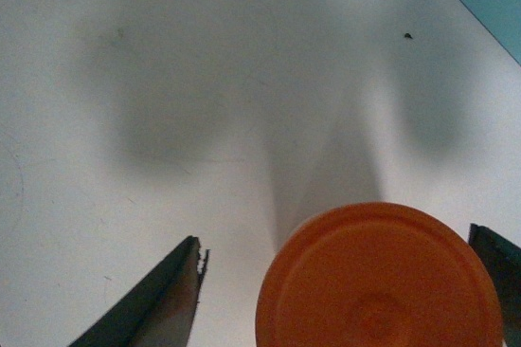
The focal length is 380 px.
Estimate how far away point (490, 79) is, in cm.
15.4
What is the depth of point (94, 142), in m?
0.15
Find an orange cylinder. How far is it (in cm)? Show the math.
Location: (378, 303)
Endpoints: (260, 290), (494, 290)
Apparent size = 494 - 260 = 234 px
Real size: about 4.3 cm
Distance = focal length * real size / apparent size = 380 * 4.3 / 234 = 7.0 cm
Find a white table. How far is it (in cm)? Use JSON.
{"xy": [175, 65], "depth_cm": 15.7}
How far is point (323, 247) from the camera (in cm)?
7.0
